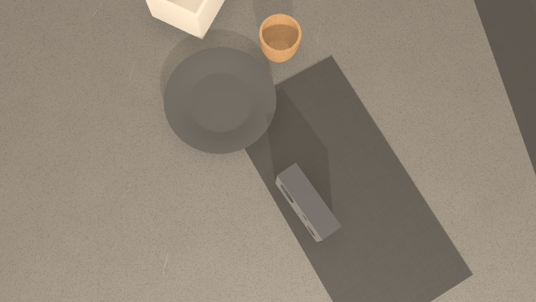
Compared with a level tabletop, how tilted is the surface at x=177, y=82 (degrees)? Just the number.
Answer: 18
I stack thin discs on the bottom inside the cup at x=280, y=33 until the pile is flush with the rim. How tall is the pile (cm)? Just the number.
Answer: 6.1
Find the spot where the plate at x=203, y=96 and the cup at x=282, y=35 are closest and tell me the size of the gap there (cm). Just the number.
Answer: 1.5
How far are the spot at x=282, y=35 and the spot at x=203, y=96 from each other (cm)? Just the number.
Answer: 17.2
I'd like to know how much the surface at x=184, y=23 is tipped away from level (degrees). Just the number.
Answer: 90
